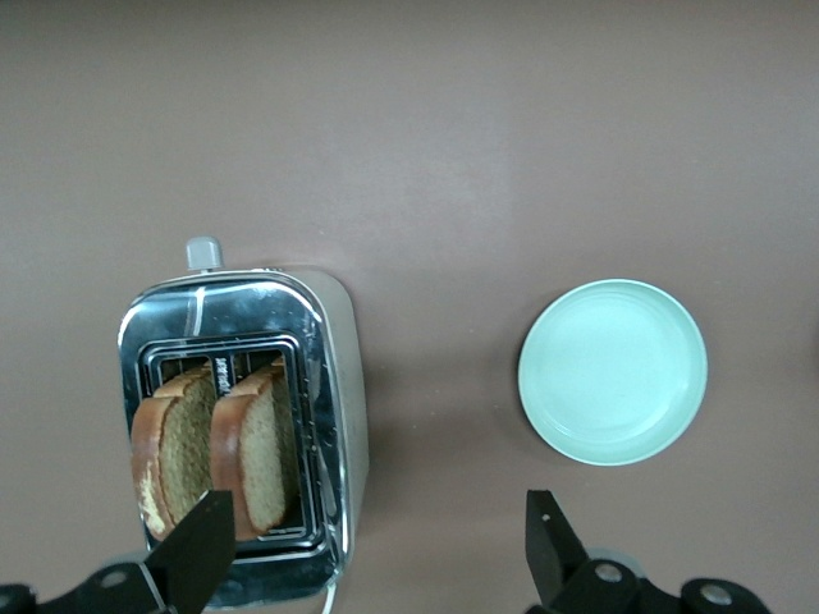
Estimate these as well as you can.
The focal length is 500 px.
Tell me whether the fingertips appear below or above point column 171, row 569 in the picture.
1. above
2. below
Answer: 1
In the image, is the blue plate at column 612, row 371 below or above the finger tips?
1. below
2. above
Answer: 2
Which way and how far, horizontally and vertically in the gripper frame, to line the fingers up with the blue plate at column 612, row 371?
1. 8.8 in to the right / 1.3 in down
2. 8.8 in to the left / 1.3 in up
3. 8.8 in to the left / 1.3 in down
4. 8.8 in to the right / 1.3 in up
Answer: 1
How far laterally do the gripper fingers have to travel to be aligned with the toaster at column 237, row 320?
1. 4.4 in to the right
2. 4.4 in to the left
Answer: 2
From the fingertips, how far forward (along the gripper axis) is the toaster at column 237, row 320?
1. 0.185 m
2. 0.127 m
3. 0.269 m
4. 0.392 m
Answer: 1
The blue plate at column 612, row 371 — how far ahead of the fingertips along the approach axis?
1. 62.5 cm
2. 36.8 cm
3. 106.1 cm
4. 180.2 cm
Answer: 2
